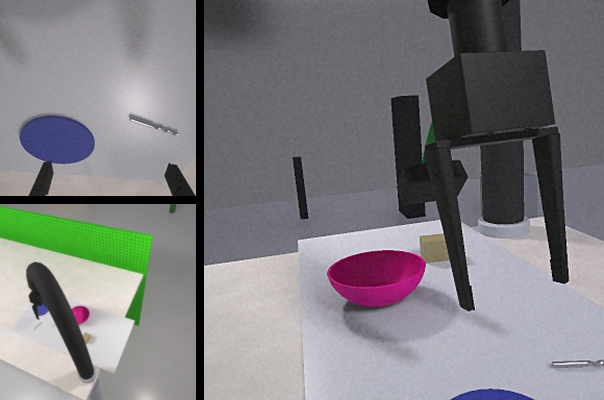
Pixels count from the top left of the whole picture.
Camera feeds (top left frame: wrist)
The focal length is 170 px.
[INFO] left or right from the jaws to the drill bit near (x=151, y=125): Right.
[INFO] forward distance from fingertips along the gripper's pointing direction to the drill bit near (x=151, y=125): 6.7 cm.
[INFO] the coaster near (x=57, y=139) sideways distance from gripper: Left by 5.7 cm.
[INFO] the coaster near (x=57, y=139) forward separation from the jaw tips along the gripper's pointing direction: 7.1 cm.
